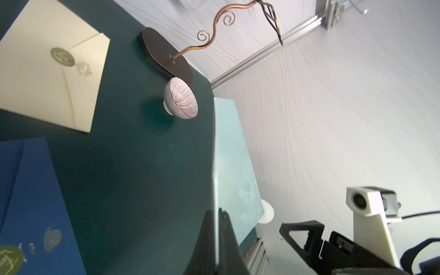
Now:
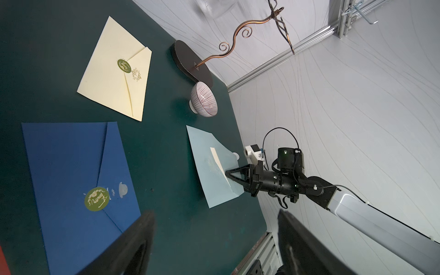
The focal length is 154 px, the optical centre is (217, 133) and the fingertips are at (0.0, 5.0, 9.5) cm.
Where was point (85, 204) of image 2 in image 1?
out of view
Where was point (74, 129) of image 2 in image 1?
out of view
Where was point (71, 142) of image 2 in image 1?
out of view
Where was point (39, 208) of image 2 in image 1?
out of view
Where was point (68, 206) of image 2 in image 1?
out of view
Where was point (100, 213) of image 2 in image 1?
out of view
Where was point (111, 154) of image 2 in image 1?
[30, 188]
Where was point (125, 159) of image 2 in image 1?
[57, 191]
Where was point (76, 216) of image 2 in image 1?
out of view
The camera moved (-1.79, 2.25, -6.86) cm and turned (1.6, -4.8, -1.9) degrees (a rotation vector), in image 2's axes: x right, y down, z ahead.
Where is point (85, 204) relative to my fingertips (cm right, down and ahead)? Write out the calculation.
In image 1: out of view, so can't triangulate
Estimated depth ≈ 20.4 cm
Right of the camera ≈ -17.6 cm
Down from the camera ≈ 9.0 cm
From the fingertips = (right, down, depth) − fingertips = (-17.6, 9.0, 20.4) − (0.0, 5.0, 9.5) = (-17.6, 4.0, 10.9) cm
Between the fingers? no
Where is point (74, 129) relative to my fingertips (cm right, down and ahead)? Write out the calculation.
In image 1: out of view, so can't triangulate
Estimated depth ≈ 22.3 cm
Right of the camera ≈ -20.8 cm
Down from the camera ≈ -0.4 cm
From the fingertips = (right, down, depth) − fingertips = (-20.8, -0.4, 22.3) − (0.0, 5.0, 9.5) = (-20.8, -5.4, 12.8) cm
Between the fingers? no
